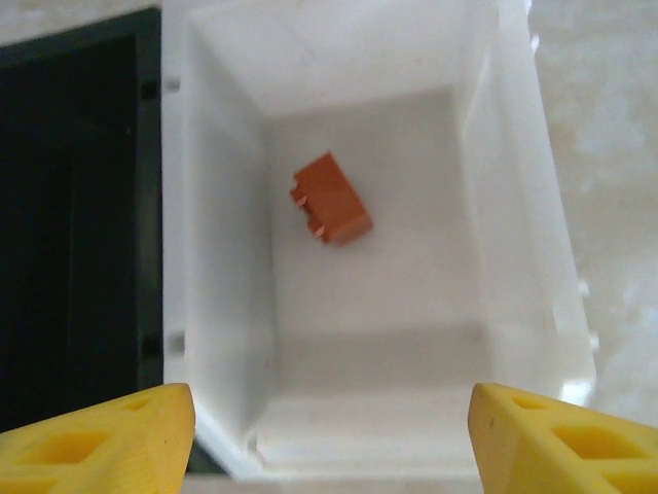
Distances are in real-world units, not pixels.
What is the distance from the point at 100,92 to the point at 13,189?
0.068m

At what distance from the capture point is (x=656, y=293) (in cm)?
16.8

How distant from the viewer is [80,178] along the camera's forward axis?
233 mm

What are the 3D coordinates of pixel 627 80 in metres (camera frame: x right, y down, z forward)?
(0.137, -0.078, 0.183)

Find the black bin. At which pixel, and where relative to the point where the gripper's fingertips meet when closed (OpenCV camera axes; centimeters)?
[72, 206], offset (-14.9, -6.1, 13.8)

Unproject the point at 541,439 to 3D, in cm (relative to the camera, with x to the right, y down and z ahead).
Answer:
(3.5, 3.1, 6.5)

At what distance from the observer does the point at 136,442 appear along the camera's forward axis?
0.221 feet

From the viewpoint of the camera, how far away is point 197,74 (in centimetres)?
14.5

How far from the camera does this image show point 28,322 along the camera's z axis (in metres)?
0.197

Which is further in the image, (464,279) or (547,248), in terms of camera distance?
(464,279)

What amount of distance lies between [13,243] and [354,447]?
0.609ft

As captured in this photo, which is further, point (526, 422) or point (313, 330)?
point (313, 330)

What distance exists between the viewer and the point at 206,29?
0.148 metres

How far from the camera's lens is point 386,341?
18.6 centimetres

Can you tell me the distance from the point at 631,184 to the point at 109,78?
23.4 centimetres

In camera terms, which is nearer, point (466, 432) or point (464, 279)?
point (466, 432)

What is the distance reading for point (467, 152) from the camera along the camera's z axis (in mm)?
188

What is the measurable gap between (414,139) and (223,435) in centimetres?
15.3
